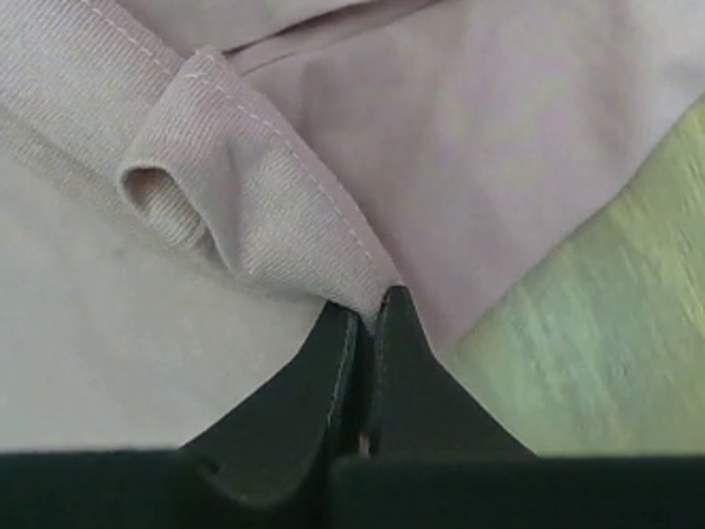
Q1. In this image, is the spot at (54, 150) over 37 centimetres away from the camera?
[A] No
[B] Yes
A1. A

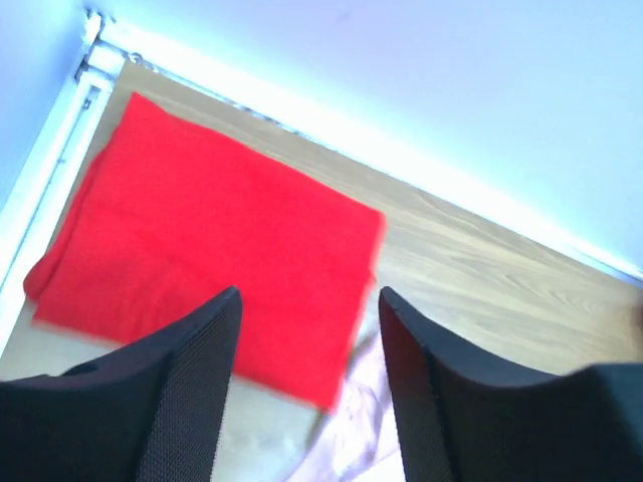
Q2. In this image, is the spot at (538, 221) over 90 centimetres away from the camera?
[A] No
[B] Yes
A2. A

